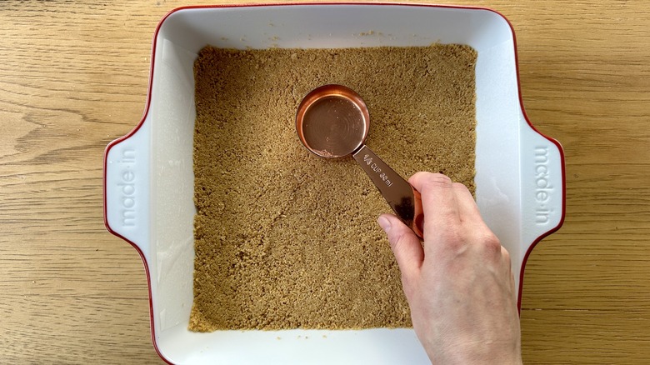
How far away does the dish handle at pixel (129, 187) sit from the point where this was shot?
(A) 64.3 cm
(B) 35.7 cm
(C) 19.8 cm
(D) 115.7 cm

B

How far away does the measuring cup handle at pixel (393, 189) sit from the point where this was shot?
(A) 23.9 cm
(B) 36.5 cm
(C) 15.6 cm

B

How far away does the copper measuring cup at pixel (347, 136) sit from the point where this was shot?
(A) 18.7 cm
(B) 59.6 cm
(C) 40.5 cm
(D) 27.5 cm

C

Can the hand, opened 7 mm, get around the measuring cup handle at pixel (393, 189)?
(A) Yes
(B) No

B

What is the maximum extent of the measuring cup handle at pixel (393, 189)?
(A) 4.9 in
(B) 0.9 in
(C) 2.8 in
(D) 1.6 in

C

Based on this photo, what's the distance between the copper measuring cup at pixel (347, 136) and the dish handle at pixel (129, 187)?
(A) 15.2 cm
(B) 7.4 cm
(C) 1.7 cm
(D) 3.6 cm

A

